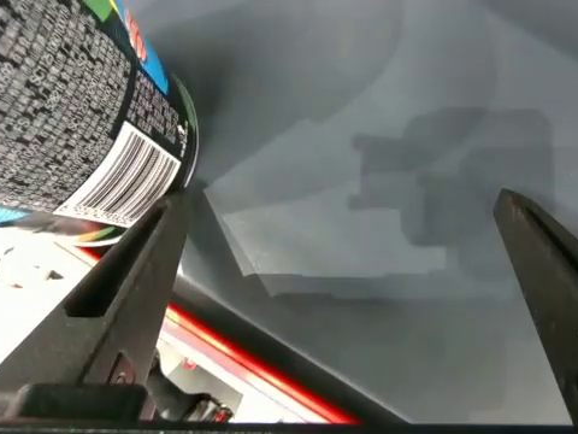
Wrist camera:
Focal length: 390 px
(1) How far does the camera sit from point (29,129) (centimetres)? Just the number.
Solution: 7.4
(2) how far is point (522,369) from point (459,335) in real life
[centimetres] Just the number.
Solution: 2.2
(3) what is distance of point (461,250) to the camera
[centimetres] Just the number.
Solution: 12.6
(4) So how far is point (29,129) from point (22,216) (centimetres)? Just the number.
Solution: 2.7
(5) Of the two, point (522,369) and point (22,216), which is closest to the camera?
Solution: point (22,216)
